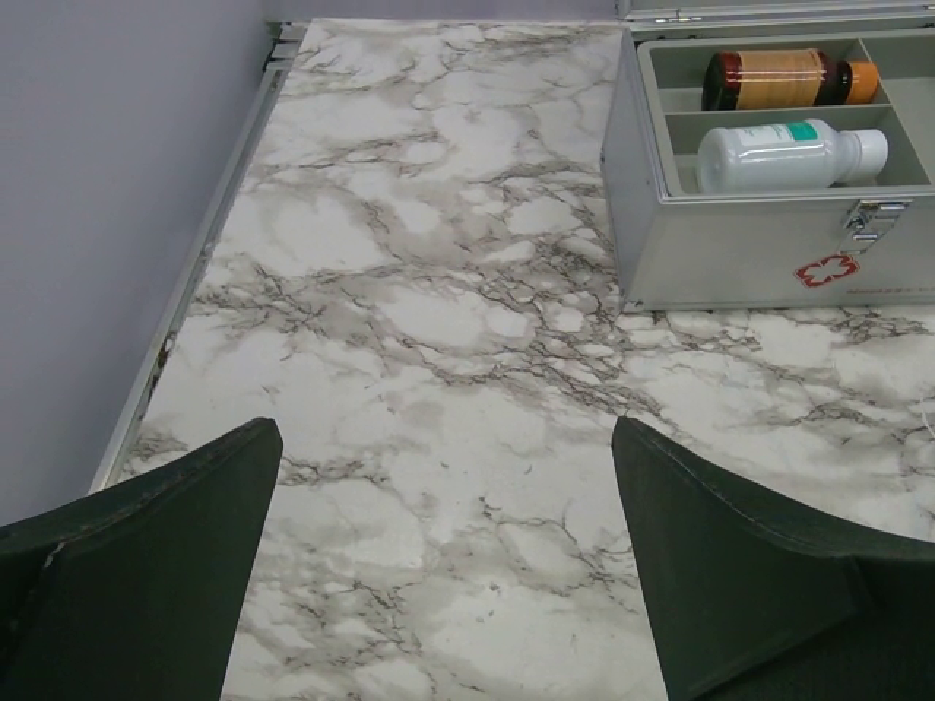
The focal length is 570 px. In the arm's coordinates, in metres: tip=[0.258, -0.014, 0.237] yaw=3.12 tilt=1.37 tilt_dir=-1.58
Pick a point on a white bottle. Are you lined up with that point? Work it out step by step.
White bottle: at (799, 154)
Spot straight below the gripper: (480, 566)
Error right in the image: about 0.189 m
Error up in the image: about 0.202 m
Image right, in the arm's axes = (cos(yaw), sin(yaw)) = (cos(3.12), sin(3.12)) = (-1.000, 0.022)
Image up, in the arm's axes = (-sin(yaw), cos(yaw)) = (-0.022, -1.000)
Move = error right * image right + error up * image up = 0.189 * (-1.000, 0.022) + 0.202 * (-0.022, -1.000) = (-0.193, -0.198) m
Goal = tip + move = (0.258, -0.014) + (-0.193, -0.198) = (0.065, -0.212) m
Length of the move = sqrt((-0.193)^2 + (-0.198)^2) = 0.277 m
Lined up (within 0.02 m)? 0.277 >= 0.02, so no
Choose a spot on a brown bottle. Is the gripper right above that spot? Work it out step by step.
Brown bottle: at (794, 76)
Spot straight below the gripper: (480, 566)
Error right in the image: about 0.203 m
Error up in the image: about 0.269 m
Image right, in the arm's axes = (cos(yaw), sin(yaw)) = (cos(3.12), sin(3.12)) = (-1.000, 0.022)
Image up, in the arm's axes = (-sin(yaw), cos(yaw)) = (-0.022, -1.000)
Move = error right * image right + error up * image up = 0.203 * (-1.000, 0.022) + 0.269 * (-0.022, -1.000) = (-0.209, -0.265) m
Goal = tip + move = (0.258, -0.014) + (-0.209, -0.265) = (0.049, -0.279) m
Length of the move = sqrt((-0.209)^2 + (-0.265)^2) = 0.337 m
Lined up (within 0.02 m)? 0.337 >= 0.02, so no
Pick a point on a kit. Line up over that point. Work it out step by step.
Kit: at (709, 237)
Spot straight below the gripper: (480, 566)
Error right in the image: about 0.141 m
Error up in the image: about 0.171 m
Image right, in the arm's axes = (cos(yaw), sin(yaw)) = (cos(3.12), sin(3.12)) = (-1.000, 0.022)
Image up, in the arm's axes = (-sin(yaw), cos(yaw)) = (-0.022, -1.000)
Move = error right * image right + error up * image up = 0.141 * (-1.000, 0.022) + 0.171 * (-0.022, -1.000) = (-0.145, -0.168) m
Goal = tip + move = (0.258, -0.014) + (-0.145, -0.168) = (0.113, -0.182) m
Length of the move = sqrt((-0.145)^2 + (-0.168)^2) = 0.222 m
Lined up to begin with (within 0.02 m)? 0.222 >= 0.02, so no
